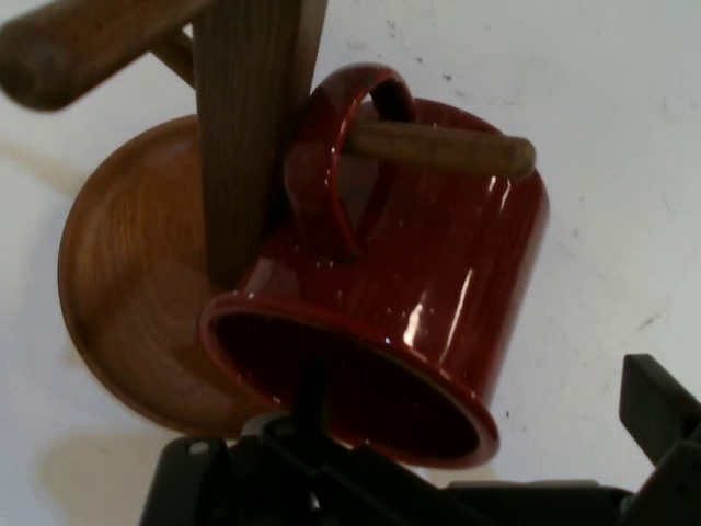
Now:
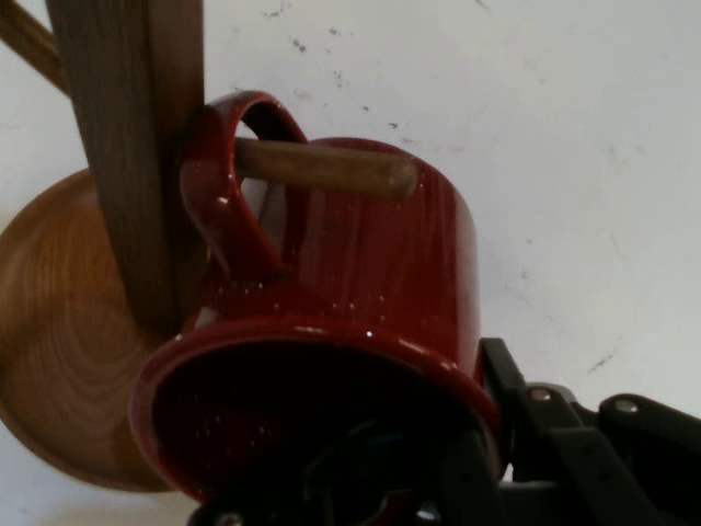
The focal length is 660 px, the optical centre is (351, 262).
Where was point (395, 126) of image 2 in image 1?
[449, 79]
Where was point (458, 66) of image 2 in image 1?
[512, 13]
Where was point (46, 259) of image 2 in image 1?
[121, 219]
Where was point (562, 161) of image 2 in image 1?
[615, 115]
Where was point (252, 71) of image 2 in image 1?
hidden
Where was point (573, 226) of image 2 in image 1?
[625, 183]
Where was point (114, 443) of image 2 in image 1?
[196, 395]
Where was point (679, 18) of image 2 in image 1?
out of view
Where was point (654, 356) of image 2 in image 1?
[699, 313]
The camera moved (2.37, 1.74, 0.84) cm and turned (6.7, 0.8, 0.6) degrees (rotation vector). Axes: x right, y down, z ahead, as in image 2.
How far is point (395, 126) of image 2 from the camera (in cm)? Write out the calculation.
Match in image 1: (449, 79)
Lens distortion: small
With the camera's turn undone = (449, 79) rotated by (-6.7, -0.8, -0.6) degrees = (436, 159)
Shift in x = 436 − 395 = 41 px
Pixels from centre = 436 − 351 = 85 px
Depth = (focal length × move right − pixels from centre × move ahead) ÷ shift = (660 × 2.37 − 85 × 0.84) ÷ 41 = (1564.2 − 71.4) ÷ 41 = 1492.8 ÷ 41 = 36.4 cm
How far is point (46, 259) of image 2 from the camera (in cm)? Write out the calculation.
Match in image 1: (121, 219)
Lens distortion: small
With the camera's turn undone = (121, 219) rotated by (-6.7, -0.8, -0.6) degrees = (111, 299)
Shift in x = 111 − 46 = 65 px
Pixels from centre = 111 − 351 = -240 px
Depth = (focal length × move right − pixels from centre × move ahead) ÷ shift = (660 × 2.37 − (-240) × 0.84) ÷ 65 = (1564.2 − (-201.6)) ÷ 65 = 1765.8 ÷ 65 = 27.2 cm
